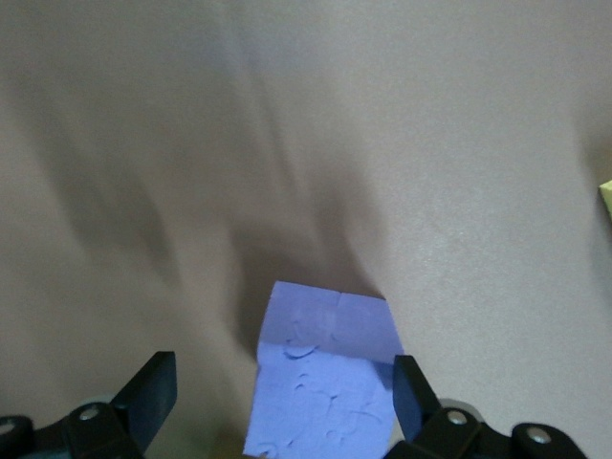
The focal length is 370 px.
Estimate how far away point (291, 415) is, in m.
0.156
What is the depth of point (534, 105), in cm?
16.8
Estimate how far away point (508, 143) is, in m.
0.174
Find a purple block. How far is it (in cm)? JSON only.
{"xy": [330, 344], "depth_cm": 15.4}
